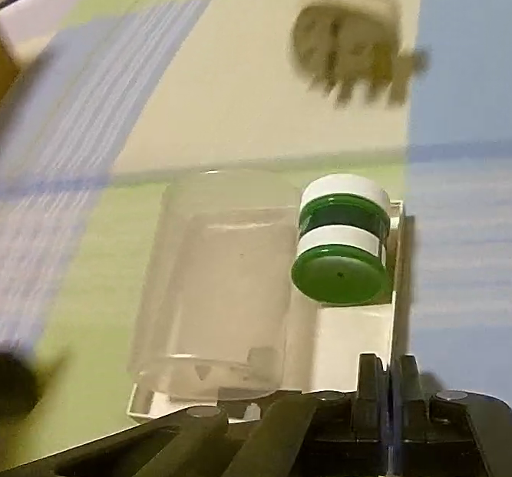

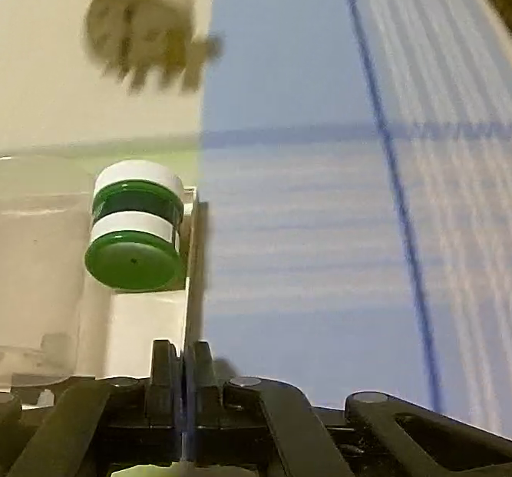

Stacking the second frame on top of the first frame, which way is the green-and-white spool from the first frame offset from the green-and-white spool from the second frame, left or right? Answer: right
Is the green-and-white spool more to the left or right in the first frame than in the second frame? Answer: right
